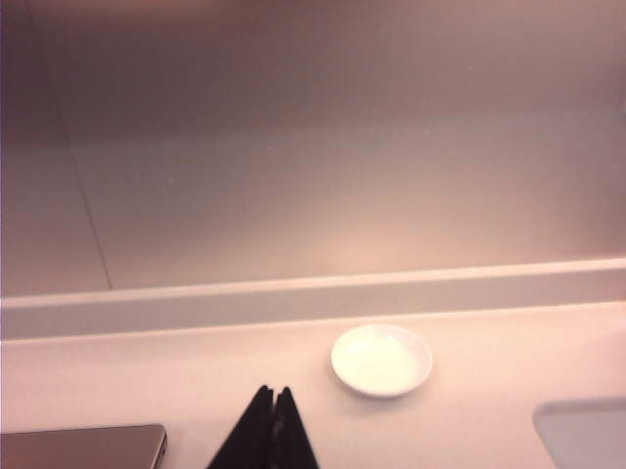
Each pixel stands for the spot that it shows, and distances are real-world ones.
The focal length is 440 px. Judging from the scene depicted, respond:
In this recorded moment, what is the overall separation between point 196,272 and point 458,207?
31.8 centimetres

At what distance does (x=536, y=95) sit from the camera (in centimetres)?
45.8

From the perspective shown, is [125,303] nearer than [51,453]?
No

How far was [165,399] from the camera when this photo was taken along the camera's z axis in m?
0.45

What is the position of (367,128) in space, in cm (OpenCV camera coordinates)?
(5.1, -11.0, 46.8)

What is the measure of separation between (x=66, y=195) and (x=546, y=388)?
21.07 inches

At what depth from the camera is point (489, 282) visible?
53.5 centimetres

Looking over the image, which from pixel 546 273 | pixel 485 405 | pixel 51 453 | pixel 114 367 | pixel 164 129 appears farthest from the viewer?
pixel 546 273

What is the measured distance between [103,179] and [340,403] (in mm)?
341

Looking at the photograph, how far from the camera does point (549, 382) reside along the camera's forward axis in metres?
0.44

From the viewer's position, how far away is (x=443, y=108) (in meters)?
0.46

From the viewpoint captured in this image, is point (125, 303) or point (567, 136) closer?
point (567, 136)

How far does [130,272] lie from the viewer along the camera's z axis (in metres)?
0.53

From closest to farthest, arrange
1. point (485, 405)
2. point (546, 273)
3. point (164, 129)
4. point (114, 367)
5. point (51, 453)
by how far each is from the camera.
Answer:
point (51, 453), point (485, 405), point (164, 129), point (114, 367), point (546, 273)

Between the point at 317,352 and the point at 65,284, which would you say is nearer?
the point at 317,352

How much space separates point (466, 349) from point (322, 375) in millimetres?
161

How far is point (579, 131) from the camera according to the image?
18.77 inches

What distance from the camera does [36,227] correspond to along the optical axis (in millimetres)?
503

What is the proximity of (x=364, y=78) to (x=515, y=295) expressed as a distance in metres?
0.32

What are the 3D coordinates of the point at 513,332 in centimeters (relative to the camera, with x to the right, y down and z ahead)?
(22.3, 11.4, 51.2)

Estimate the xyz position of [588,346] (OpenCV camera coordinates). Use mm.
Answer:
(292, 123, 484)

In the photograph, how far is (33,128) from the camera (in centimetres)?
45.6

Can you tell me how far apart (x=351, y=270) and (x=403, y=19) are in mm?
278
